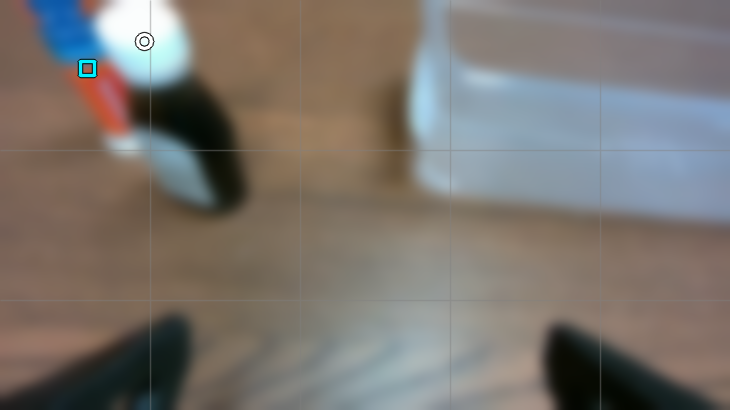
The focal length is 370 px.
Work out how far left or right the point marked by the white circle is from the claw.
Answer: Left 8.2 cm
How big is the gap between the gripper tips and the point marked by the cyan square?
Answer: Approximately 20.4 cm
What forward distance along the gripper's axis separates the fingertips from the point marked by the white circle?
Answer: Approximately 7.9 cm
